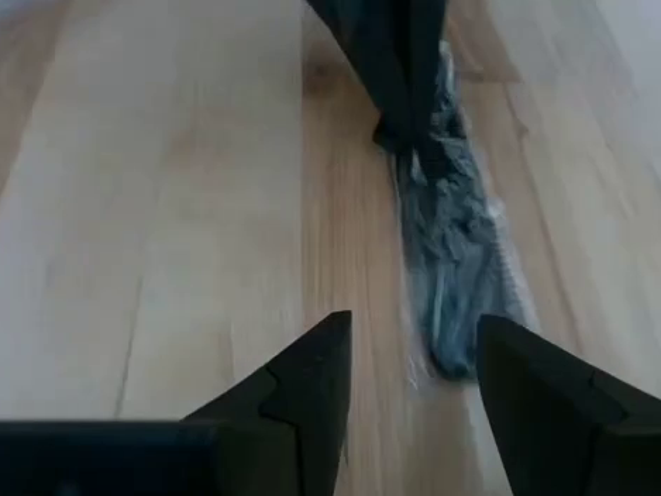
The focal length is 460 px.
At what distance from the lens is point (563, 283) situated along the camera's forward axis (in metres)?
0.131

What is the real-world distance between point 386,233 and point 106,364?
0.272 ft

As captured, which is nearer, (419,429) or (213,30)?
(419,429)

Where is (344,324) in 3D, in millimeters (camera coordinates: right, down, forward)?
(3, 16, 97)

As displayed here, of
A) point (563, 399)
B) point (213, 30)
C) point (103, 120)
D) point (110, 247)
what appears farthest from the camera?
point (213, 30)

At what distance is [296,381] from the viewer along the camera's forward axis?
0.232 ft

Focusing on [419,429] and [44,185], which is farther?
[44,185]

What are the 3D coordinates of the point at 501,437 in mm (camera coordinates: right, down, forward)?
(34, 37, 87)

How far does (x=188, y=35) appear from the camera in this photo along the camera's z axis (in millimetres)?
177

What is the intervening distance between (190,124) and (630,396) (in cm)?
14.5

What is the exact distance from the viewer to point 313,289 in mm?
130

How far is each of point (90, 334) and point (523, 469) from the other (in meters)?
0.108

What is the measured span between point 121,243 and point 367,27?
9.4 centimetres

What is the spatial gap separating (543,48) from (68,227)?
0.183 m

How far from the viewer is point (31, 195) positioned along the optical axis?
144 mm

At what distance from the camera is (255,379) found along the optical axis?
7.1 cm

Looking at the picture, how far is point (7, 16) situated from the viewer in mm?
174

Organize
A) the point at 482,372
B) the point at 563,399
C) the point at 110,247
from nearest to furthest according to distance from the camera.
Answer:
the point at 563,399 < the point at 482,372 < the point at 110,247

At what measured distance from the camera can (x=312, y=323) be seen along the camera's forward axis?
125 millimetres

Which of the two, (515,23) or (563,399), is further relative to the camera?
(515,23)

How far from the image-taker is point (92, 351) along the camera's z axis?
122 mm

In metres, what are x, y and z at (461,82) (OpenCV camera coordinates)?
(0.049, -0.062, 0.169)

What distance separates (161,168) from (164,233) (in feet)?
0.077
